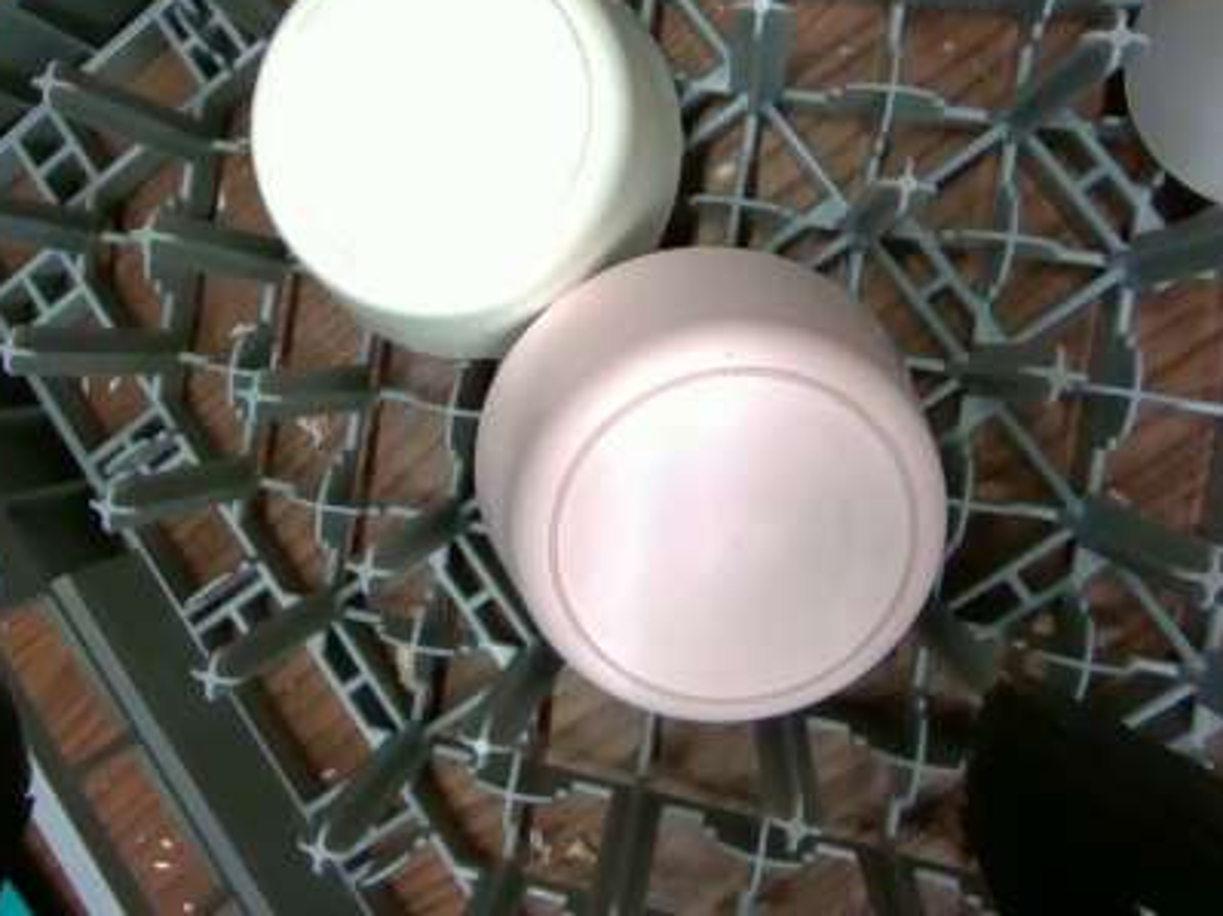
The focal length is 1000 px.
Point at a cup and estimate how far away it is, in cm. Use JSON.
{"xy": [709, 485], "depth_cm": 21.7}
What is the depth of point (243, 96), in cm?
34.7
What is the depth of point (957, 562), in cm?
29.5
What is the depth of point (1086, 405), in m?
0.289
